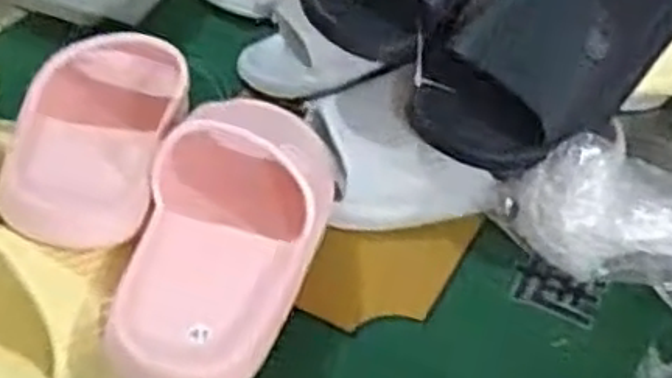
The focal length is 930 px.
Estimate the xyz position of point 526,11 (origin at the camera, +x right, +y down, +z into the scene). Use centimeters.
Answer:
(12.5, -11.7, 60.9)

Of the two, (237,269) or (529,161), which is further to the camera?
(529,161)

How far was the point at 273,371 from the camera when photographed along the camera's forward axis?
530 mm

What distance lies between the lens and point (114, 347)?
45.9 centimetres

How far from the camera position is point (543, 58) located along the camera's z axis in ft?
1.981

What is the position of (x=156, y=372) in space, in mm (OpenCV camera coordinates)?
(-88, 89, 458)

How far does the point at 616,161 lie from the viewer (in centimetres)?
56.6

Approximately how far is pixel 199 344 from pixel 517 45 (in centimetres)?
29.0

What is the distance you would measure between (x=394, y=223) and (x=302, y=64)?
161mm

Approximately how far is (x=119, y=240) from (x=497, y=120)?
257mm

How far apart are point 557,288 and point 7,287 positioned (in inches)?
13.27

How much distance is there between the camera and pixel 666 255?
57.9cm

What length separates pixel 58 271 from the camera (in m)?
0.498

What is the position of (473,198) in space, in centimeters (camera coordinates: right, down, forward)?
(9.3, 0.6, 63.1)

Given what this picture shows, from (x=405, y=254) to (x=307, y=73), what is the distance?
17.0 centimetres

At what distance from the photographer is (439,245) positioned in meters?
0.631

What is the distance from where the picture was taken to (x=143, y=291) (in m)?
0.484

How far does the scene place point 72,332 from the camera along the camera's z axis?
1.566ft

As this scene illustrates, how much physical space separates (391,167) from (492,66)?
0.095m
